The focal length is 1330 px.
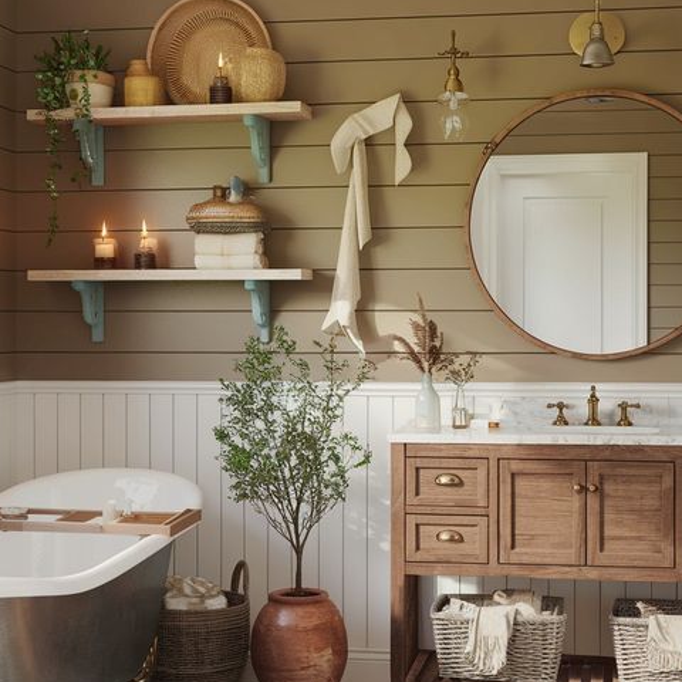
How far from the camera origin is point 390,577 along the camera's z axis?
178 inches

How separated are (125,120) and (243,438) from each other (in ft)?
3.89

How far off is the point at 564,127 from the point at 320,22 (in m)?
0.94

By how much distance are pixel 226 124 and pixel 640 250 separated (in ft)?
4.96

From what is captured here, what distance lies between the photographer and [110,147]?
4875 millimetres

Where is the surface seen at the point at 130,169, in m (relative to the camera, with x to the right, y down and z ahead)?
(-0.77, -0.62, 4.87)

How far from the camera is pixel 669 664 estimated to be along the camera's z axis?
13.2ft

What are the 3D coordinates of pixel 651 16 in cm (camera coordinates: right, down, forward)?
(104, -109, 456)

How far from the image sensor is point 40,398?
194 inches

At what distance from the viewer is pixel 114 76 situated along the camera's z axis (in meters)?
4.85

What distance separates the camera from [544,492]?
13.5ft

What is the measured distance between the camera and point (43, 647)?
10.9 feet

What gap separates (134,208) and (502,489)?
5.68 ft

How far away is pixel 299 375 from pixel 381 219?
621mm

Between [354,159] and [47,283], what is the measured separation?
1.23 meters

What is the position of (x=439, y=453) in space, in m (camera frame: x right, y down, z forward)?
(0.31, 0.35, 4.15)

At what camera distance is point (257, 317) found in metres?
4.69

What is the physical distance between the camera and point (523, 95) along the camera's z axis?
4612 mm
